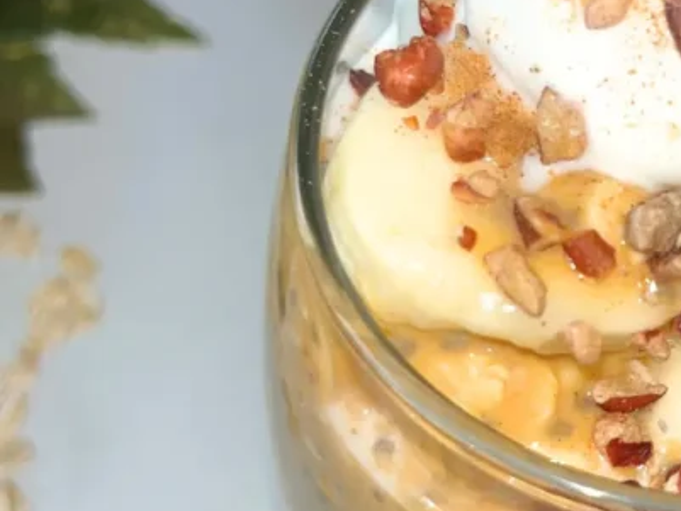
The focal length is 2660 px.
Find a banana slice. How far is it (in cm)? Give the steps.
Pixel: (433, 224)
Edges: (326, 179), (666, 318)
Apparent size = √((666 − 326)² + (318 − 179)²) = 367 px
Actual size ≈ 3.6 cm
Depth = focal length × actual size / apparent size = 2660 × 3.6 / 367 = 26.1 cm
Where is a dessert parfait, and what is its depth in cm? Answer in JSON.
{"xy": [661, 299], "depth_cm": 25.7}
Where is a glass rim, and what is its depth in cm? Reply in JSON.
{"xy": [619, 488], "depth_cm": 24.5}
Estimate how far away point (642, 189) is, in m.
0.263
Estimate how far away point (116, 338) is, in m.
0.353
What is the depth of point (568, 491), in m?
0.247
